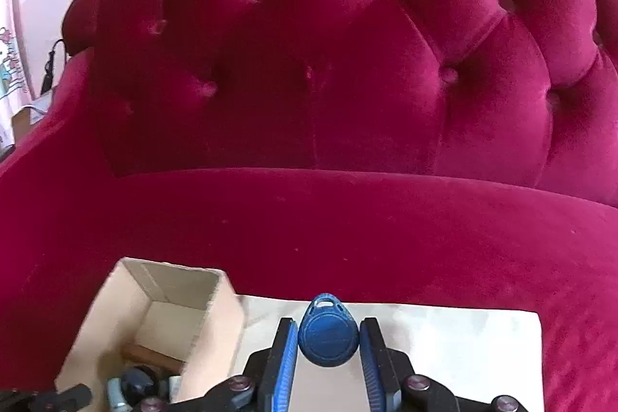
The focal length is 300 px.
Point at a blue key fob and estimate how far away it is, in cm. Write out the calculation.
Position in the image: (327, 330)
Endpoints: (306, 310), (349, 358)
Apparent size = √((349 - 306)² + (358 - 310)²) = 64 px
Actual size ≈ 2.7 cm
Distance from the camera = focal length · actual size / apparent size = 300 · 2.7 / 64 = 12.7 cm
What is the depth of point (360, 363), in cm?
22.3
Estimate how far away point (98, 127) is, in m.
0.426
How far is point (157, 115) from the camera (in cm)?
41.2
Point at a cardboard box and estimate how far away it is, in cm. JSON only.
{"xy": [183, 312], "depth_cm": 25.7}
